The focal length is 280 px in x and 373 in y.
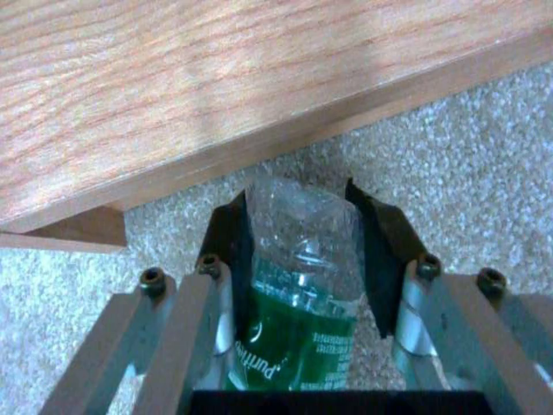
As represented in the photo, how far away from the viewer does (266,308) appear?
0.103m

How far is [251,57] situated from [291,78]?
14 mm

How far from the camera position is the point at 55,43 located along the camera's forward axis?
0.097 meters

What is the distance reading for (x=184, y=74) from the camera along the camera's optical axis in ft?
0.297

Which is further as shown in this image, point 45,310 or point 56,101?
point 45,310

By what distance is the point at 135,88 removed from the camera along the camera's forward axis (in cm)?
9.2

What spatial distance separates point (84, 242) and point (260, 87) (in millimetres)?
106

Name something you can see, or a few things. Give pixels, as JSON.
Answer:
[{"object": "clear plastic bottle", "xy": [300, 259]}]

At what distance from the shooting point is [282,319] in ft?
0.336

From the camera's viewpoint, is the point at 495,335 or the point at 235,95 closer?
the point at 495,335

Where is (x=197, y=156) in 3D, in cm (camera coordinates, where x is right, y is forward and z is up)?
(-2.5, 8.9, 1.2)

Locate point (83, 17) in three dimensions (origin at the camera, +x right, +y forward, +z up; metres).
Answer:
(-0.067, 0.097, 0.050)

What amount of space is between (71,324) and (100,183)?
0.115 m

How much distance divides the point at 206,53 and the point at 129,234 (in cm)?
11.1

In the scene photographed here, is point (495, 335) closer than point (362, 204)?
Yes

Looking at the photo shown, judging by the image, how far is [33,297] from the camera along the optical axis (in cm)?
16.8

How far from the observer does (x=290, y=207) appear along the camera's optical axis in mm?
118

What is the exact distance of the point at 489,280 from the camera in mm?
80
